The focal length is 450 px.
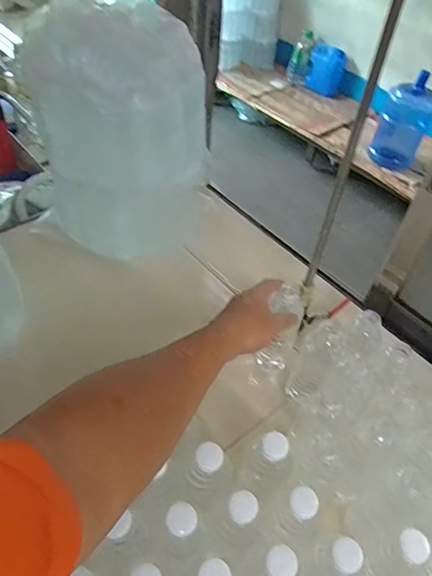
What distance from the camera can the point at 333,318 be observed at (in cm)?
78.0

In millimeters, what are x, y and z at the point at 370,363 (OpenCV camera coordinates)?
(202, 98, 587)

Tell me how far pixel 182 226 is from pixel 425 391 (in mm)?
517

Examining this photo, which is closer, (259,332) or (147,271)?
(259,332)

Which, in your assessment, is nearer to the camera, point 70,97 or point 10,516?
point 10,516

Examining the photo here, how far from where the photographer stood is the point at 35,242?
2.943 feet

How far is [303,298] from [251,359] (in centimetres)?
12.9

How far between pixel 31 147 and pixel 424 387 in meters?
1.328

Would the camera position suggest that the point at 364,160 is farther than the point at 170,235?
Yes

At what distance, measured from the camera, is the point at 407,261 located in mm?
765

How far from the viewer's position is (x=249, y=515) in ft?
1.347

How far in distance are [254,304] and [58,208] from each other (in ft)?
1.675

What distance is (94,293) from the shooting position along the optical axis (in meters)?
0.924

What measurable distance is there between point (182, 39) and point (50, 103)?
0.206 meters

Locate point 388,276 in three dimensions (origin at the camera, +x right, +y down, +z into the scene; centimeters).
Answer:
(30.9, -2.1, 81.3)

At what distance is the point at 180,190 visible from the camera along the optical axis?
793 mm

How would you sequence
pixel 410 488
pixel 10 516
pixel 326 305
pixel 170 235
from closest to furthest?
pixel 10 516 < pixel 410 488 < pixel 326 305 < pixel 170 235

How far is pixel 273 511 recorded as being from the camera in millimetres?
470

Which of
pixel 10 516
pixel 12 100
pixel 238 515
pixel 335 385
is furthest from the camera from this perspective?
pixel 12 100

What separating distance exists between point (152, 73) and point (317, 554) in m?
0.616

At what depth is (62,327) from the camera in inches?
36.60

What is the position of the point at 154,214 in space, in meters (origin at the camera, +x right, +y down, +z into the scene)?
(-0.107, -0.128, 0.802)

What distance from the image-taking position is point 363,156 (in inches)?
101.54
